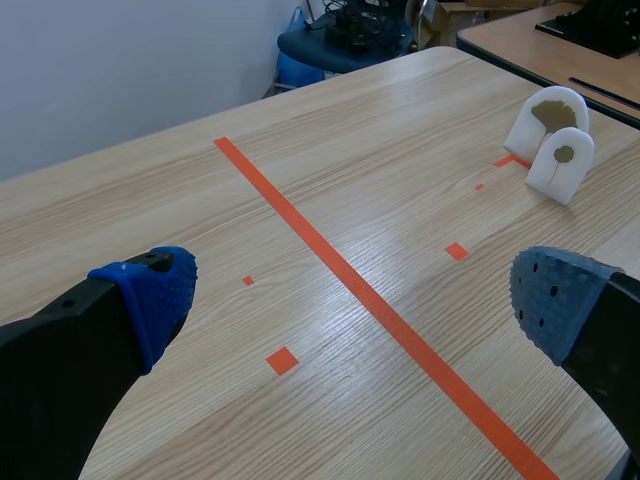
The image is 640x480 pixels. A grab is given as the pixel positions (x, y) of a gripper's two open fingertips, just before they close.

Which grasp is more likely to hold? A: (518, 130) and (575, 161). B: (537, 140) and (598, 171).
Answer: B

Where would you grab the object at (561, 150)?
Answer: [[538, 142], [595, 170]]

